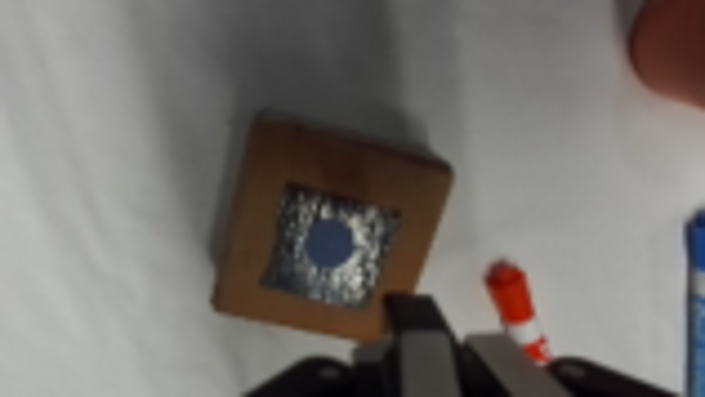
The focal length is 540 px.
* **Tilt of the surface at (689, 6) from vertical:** 7°
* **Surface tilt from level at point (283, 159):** 1°
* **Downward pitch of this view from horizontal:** 75°
